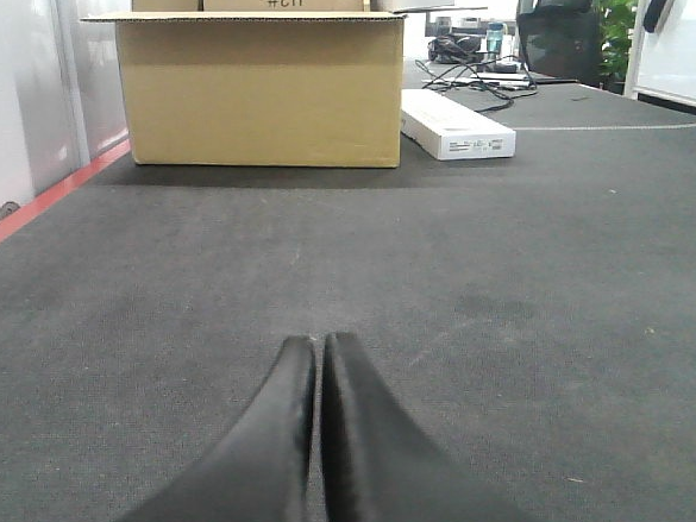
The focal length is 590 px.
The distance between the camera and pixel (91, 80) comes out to 42.0 inches.
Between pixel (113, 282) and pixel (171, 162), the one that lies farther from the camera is pixel (171, 162).
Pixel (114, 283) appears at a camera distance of 22.3 inches.
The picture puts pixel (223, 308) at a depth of 20.6 inches.
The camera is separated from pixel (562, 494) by 13.2 inches.
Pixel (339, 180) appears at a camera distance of 35.8 inches.
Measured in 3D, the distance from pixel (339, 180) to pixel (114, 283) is 16.9 inches.
